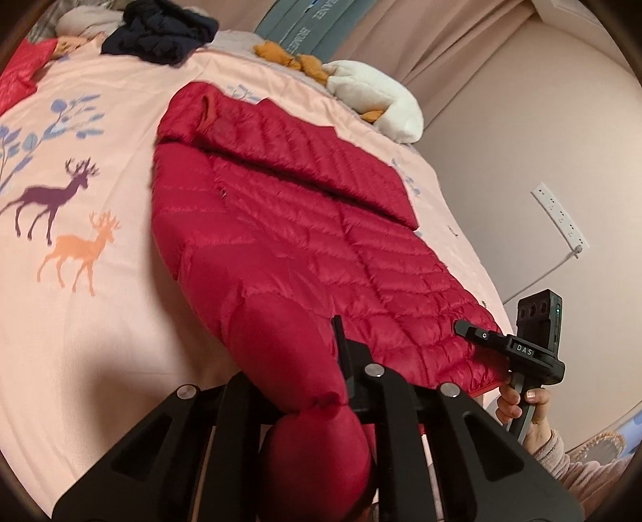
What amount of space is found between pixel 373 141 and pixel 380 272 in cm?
69.0

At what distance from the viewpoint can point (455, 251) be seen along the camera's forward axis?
62.2 cm

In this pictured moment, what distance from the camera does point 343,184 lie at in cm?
31.9

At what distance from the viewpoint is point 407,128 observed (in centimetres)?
84.9

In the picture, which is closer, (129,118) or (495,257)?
(129,118)

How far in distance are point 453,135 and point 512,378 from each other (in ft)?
5.38

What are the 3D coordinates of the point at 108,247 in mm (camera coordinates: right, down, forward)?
(-158, -10, 136)

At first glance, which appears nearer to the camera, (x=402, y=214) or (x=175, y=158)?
(x=175, y=158)

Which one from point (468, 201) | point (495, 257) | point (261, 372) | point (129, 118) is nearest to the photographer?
point (261, 372)

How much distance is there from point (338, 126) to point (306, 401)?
31.02 inches

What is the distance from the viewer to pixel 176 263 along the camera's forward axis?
0.13 metres

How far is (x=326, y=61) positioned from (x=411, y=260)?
1388mm

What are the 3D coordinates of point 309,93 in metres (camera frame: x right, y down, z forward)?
(-0.028, -0.505, 0.624)

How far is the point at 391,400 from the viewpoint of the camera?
0.215ft

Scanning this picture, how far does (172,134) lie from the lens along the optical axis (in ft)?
0.70

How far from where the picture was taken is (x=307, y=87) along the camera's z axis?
0.61 m

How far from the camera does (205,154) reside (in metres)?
0.23

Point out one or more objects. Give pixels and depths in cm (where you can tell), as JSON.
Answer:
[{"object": "white plush toy", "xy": [377, 96], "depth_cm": 77.1}, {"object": "dark navy garment", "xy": [160, 31]}, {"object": "pink bedspread", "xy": [100, 321]}, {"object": "wall socket strip", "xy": [559, 219]}]
